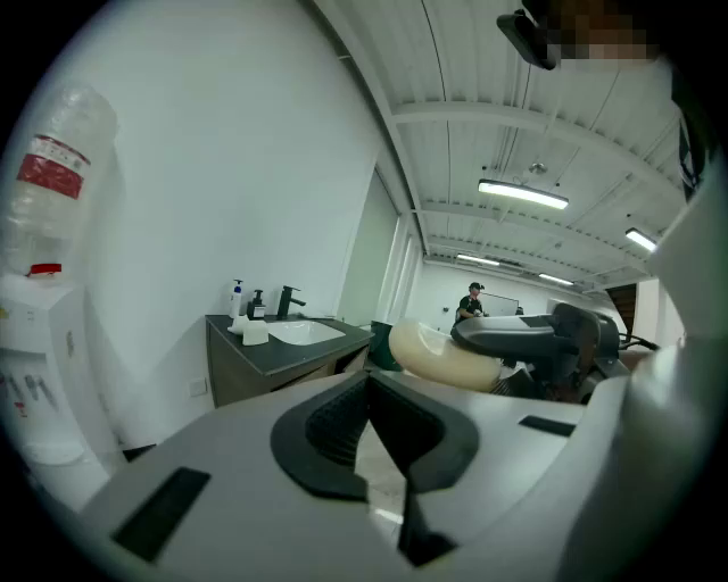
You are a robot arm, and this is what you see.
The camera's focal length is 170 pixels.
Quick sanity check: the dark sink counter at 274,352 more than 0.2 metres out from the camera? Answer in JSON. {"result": true}
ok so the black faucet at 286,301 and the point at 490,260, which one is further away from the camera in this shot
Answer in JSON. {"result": "point at 490,260"}
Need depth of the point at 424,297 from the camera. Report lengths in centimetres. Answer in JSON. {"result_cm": 414}
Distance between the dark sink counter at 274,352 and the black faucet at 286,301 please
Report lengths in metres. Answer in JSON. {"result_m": 0.41}
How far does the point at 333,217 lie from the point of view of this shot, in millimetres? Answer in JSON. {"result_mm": 1155}
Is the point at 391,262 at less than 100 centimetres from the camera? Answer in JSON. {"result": false}
